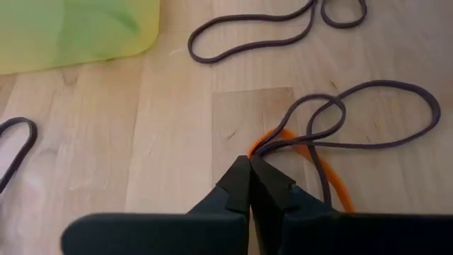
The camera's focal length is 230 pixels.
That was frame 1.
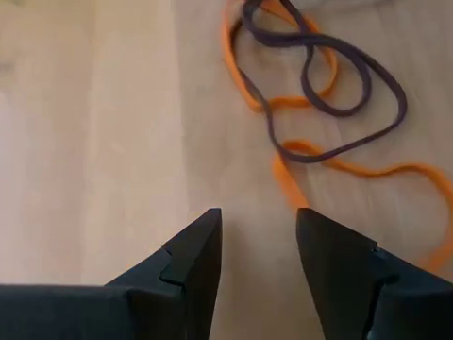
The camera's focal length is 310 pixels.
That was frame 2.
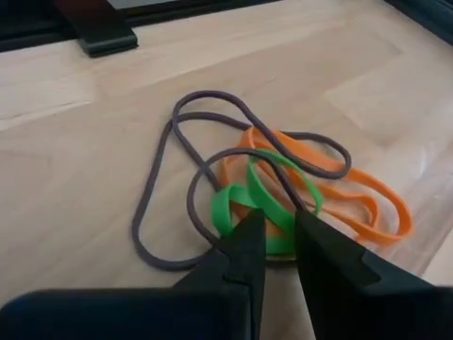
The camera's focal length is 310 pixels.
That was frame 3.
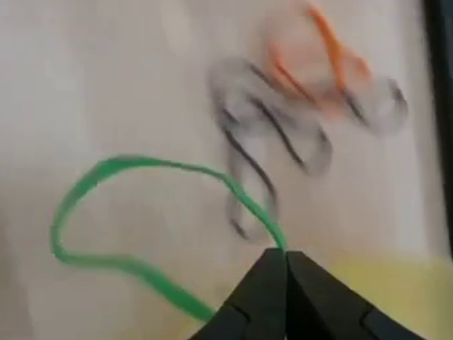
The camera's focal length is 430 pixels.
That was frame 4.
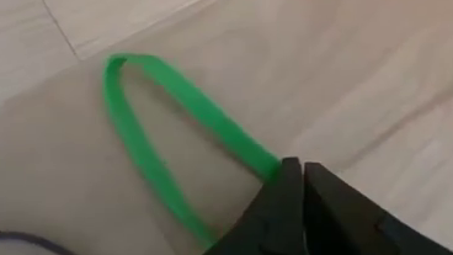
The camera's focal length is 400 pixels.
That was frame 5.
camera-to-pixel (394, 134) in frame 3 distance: 6 in.
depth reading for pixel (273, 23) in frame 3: 8 in.
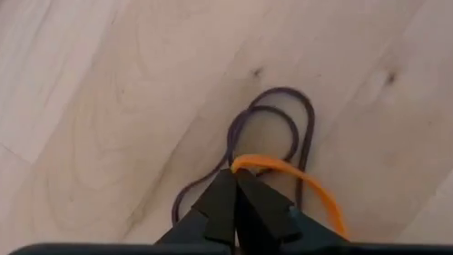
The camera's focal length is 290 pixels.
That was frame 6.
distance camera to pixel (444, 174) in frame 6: 5 in.
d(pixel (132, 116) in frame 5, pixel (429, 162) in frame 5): 3 in.
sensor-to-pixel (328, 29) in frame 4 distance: 11 in.
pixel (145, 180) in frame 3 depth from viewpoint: 4 in.
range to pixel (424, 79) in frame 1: 5 in.
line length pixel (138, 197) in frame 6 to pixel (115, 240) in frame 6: 1 in.
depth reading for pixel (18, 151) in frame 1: 5 in.
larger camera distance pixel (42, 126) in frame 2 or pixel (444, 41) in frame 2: Pixel (42, 126) in frame 2.
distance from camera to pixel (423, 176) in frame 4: 12 in.
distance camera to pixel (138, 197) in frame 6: 5 in.
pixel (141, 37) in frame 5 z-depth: 5 in.
